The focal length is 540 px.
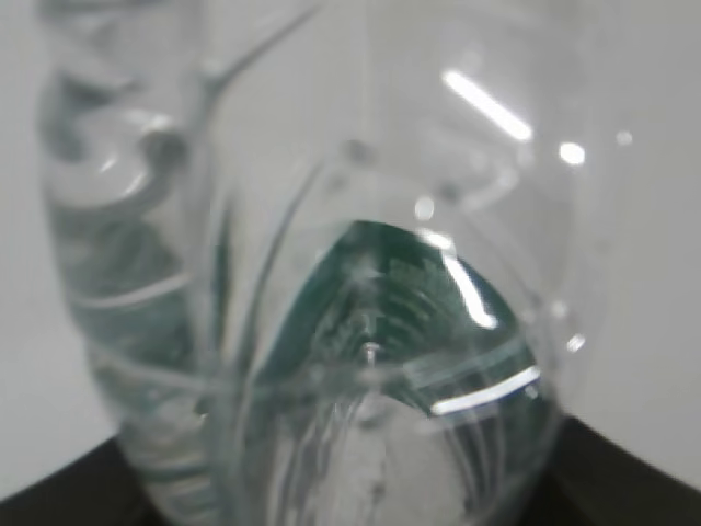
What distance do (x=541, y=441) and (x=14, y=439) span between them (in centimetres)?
28.2

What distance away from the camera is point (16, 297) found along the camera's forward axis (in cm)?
27.0

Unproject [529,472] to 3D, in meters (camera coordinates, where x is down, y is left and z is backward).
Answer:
(0.031, -0.024, -0.074)

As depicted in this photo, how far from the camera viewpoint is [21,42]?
0.869ft

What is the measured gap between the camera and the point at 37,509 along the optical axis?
61 millimetres

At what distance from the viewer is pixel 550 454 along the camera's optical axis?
2.93 inches

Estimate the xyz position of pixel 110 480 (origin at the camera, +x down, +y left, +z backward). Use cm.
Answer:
(3.0, 3.1, -6.8)

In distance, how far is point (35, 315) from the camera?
278 millimetres

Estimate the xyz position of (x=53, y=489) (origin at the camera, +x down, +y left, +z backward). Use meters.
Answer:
(0.030, 0.037, -0.066)

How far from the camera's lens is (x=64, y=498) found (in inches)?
2.52

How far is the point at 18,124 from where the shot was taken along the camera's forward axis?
26.6 centimetres

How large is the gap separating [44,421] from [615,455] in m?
0.28

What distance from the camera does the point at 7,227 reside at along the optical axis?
26.4 centimetres

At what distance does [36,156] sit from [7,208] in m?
0.03

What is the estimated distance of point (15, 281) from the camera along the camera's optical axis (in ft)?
0.88
